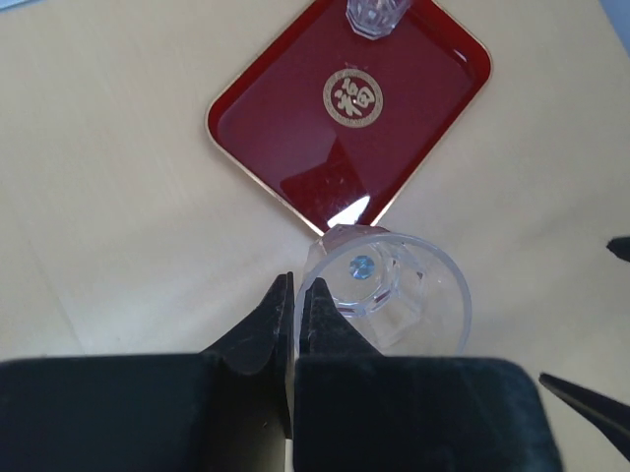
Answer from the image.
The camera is 32 cm above the tabletop.
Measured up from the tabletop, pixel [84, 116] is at 0 cm.
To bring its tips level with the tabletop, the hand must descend 17 cm.
